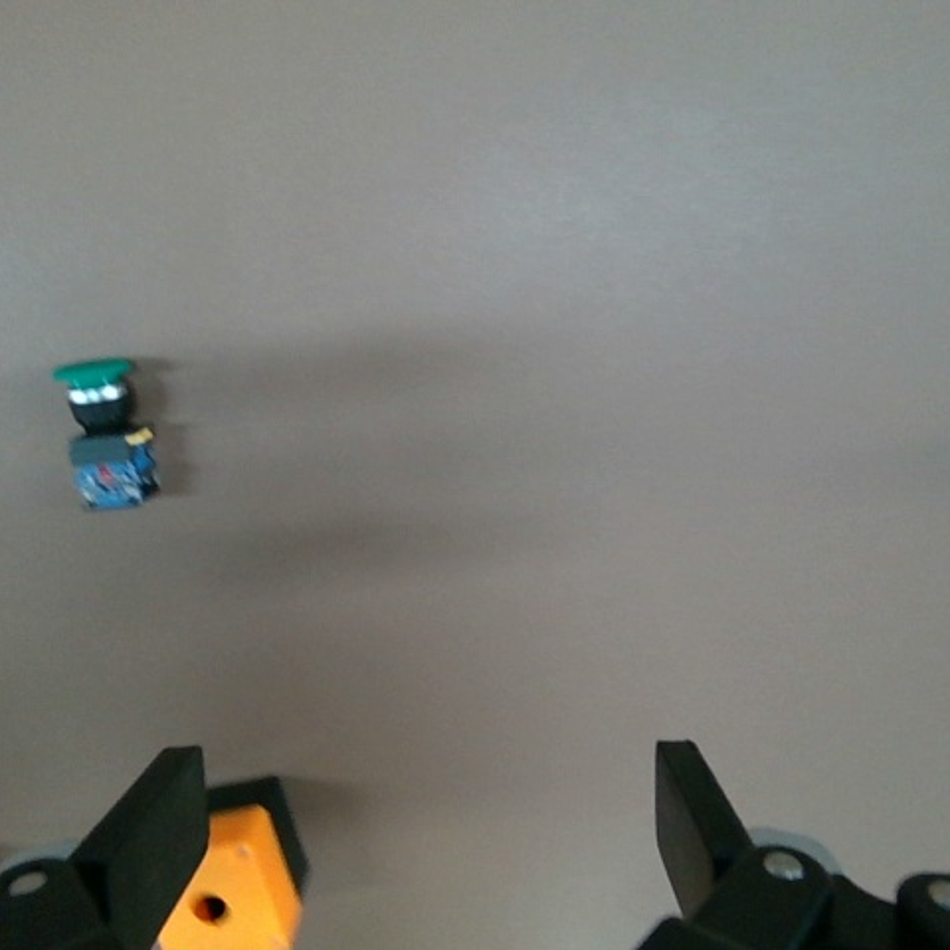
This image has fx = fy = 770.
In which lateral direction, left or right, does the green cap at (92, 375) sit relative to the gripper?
left
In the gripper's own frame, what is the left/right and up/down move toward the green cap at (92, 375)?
left: 19 cm, up: 9 cm
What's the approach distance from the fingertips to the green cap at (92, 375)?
~24 cm
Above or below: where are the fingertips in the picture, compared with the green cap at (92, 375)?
below
